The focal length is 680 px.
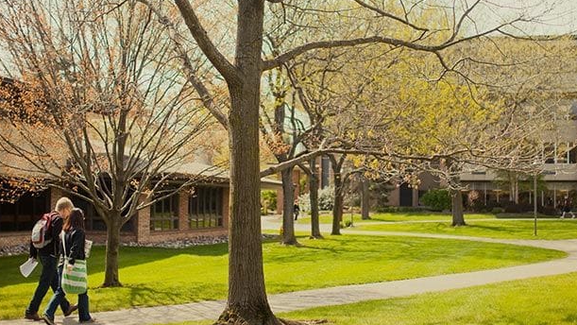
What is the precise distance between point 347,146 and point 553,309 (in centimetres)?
587

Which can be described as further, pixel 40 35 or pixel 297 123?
pixel 297 123

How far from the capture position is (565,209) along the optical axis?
5512cm

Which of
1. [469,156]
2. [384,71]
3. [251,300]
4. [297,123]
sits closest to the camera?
[251,300]

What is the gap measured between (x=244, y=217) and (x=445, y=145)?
522 centimetres

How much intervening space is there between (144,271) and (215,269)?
2019 millimetres

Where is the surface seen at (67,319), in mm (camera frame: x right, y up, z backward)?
(-3540, -2520, -10911)

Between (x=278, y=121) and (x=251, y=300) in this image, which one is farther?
(x=278, y=121)

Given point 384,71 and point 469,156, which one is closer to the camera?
point 469,156

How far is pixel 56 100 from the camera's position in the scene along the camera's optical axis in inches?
563

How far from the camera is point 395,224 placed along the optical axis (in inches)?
1770

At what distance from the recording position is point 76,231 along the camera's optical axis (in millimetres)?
10491

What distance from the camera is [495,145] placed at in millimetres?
11726

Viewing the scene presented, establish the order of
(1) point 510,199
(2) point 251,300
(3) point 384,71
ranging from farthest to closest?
(1) point 510,199 > (3) point 384,71 > (2) point 251,300

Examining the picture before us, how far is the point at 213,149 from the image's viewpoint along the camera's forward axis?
1925cm

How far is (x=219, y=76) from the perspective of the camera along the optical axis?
696 inches

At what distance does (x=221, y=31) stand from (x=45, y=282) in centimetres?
1034

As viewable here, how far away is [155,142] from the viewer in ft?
63.9

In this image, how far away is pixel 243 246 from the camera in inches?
374

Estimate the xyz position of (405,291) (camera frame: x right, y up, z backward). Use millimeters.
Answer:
(2426, -2670, -14012)

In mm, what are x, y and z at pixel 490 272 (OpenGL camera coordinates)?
(5130, -2793, -17140)

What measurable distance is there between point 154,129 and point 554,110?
2773cm

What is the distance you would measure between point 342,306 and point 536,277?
5676 millimetres
